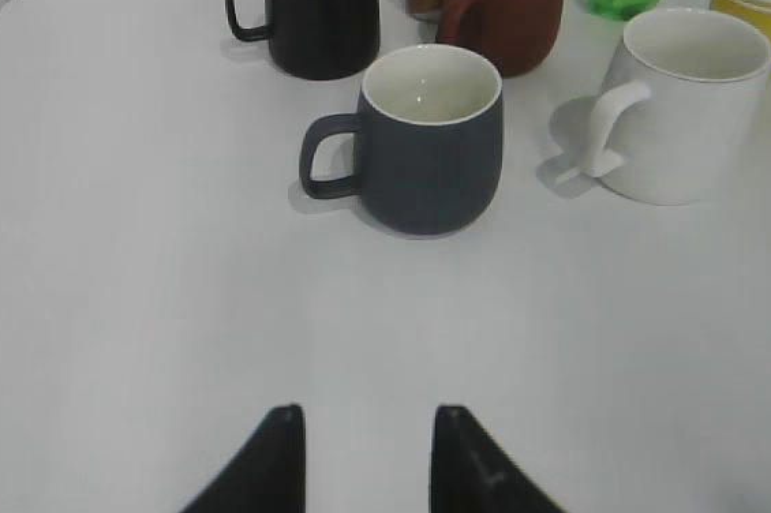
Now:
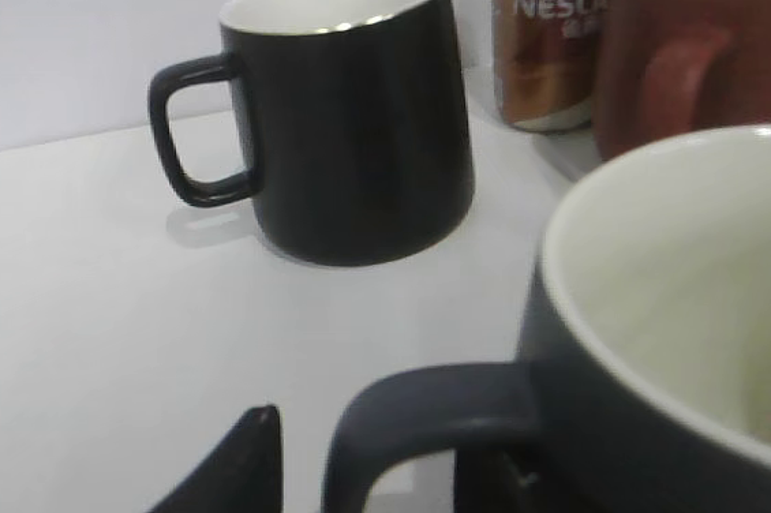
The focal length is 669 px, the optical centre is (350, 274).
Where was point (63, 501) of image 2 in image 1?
[193, 154]
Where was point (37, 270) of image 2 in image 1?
[155, 64]
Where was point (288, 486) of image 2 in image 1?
[280, 156]
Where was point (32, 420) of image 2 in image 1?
[172, 128]
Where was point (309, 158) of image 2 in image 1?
[299, 25]
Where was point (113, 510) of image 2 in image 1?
[214, 158]
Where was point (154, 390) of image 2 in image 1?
[224, 122]
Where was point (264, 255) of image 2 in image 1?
[272, 70]
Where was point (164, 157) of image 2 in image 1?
[230, 14]
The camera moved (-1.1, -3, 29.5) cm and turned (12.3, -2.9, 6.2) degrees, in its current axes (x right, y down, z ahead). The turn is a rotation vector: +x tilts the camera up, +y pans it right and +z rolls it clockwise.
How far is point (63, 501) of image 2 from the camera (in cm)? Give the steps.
Same point in image 1: (193, 154)
Lens distortion: small
Without the rotation = (193, 154) rotated by (-12.3, 2.9, -6.2) degrees = (226, 315)
Shift in y = 315 - 501 = -186 px
Pixels from centre = 315 - 274 = 41 px
Depth = (focal length × move down - pixels from centre × move ahead) / shift = (669 × (-3) - 41 × 29.5) / (-186) = (-2007 - 1209.5) / (-186) = -3216.5 / (-186) = 17.3 cm
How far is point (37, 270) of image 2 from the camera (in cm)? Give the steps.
Same point in image 1: (155, 64)
Lens distortion: small
Without the rotation = (155, 64) rotated by (-12.3, 2.9, -6.2) degrees = (185, 234)
Shift in x = 185 - 37 = 148 px
Pixels from centre = 185 - 350 = -165 px
Depth = (focal length × move right - pixels from centre × move ahead) / shift = (669 × (-1.1) - (-165) × 29.5) / 148 = (-735.9 - (-4867.5)) / 148 = 4131.6 / 148 = 27.9 cm
